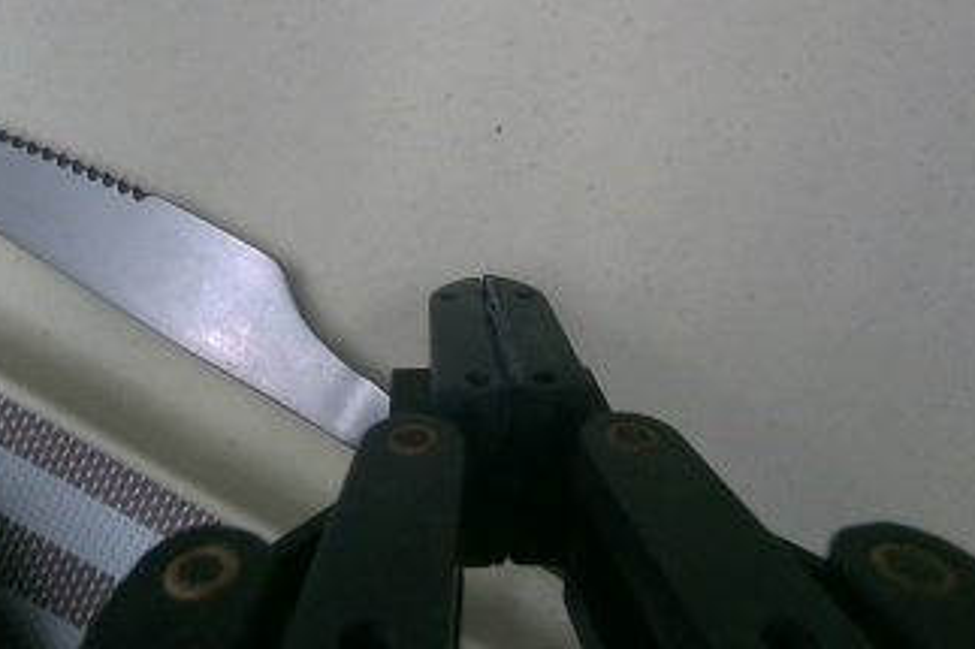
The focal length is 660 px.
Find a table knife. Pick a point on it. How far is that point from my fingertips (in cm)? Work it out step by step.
Where the fingertips would meet: pixel (484, 330), depth ≈ 11.4 cm
Table knife: pixel (113, 249), depth ≈ 11.9 cm
Forward = object depth - fingertip depth = 11.9 - 11.4 = 0.5 cm
Right of the fingertips ≈ -6.7 cm
Down from the fingertips ≈ -1.4 cm
Distance = √(forward² + right² + down²) = √(0.5² + (-6.7)² + (-1.4)²) = 6.9 cm
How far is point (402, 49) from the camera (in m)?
0.116
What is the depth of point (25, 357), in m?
0.119
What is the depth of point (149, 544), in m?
0.119
